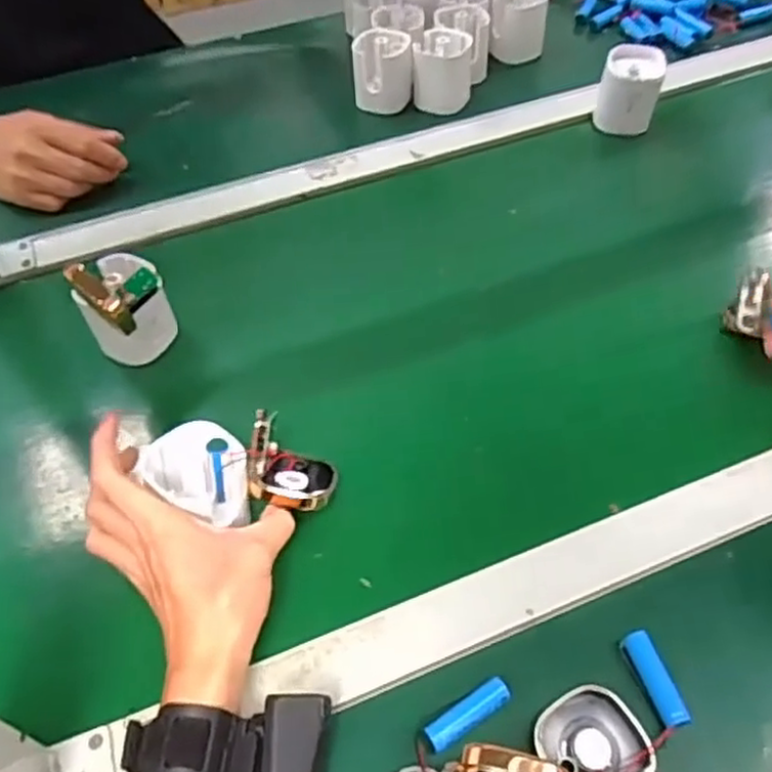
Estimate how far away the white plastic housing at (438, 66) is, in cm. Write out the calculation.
Opposite edges: (442, 27), (442, 116)
Physical size ≈ 9.4 cm
Size in pixels = 116 - 27 = 89 px
Focal length ≈ 720 px
Distance from the camera = focal length * physical size / size in pixels = 720 * 9.4 / 89 = 76.0 cm
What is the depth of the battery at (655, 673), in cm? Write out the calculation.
Opposite edges: (630, 632), (680, 726)
Physical size ≈ 5.8 cm
Size in pixels = sqrt((680 - 630)^2 + (726 - 632)^2) = 106 px
Distance from the camera = focal length * physical size / size in pixels = 720 * 5.8 / 106 = 39.4 cm
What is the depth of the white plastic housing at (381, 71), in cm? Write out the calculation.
Opposite edges: (381, 28), (381, 115)
Physical size ≈ 9.3 cm
Size in pixels = 115 - 28 = 87 px
Distance from the camera = focal length * physical size / size in pixels = 720 * 9.3 / 87 = 77.0 cm
